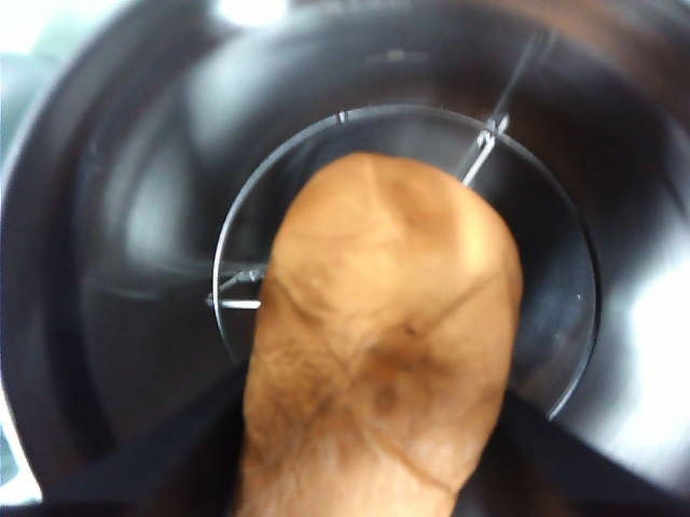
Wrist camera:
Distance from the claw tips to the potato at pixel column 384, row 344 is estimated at 4.0 cm.
